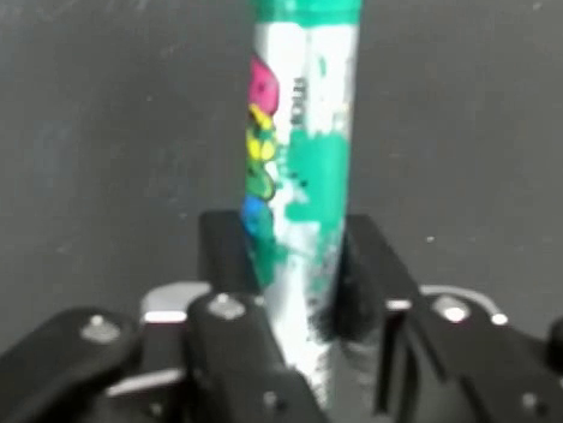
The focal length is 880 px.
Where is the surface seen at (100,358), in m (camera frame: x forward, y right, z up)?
(0.113, -0.024, -0.019)

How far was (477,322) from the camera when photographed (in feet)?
0.434

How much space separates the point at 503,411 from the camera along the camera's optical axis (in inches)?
4.06

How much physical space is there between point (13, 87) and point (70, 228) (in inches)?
1.54

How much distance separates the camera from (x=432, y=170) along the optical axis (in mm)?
226

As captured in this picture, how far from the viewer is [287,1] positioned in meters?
0.145

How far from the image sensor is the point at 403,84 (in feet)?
0.710

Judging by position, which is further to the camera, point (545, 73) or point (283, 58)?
point (545, 73)

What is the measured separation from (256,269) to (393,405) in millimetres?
34

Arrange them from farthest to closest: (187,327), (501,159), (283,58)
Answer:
(501,159) → (283,58) → (187,327)

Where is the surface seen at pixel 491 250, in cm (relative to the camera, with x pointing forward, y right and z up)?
(23.7, 5.2, -1.0)

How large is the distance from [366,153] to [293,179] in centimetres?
7.1

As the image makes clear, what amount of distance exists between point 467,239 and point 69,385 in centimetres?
14.8

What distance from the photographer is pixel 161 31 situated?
202 mm

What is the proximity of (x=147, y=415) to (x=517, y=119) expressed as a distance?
0.450ft

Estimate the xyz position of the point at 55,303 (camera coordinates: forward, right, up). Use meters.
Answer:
(0.226, -0.059, -0.024)

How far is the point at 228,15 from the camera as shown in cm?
20.3

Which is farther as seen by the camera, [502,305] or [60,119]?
[502,305]

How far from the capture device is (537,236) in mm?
237

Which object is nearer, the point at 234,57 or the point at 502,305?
the point at 234,57

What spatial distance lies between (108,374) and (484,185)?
0.140m

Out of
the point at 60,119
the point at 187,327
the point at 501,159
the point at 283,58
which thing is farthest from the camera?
the point at 501,159

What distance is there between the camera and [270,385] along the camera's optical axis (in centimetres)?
10.4
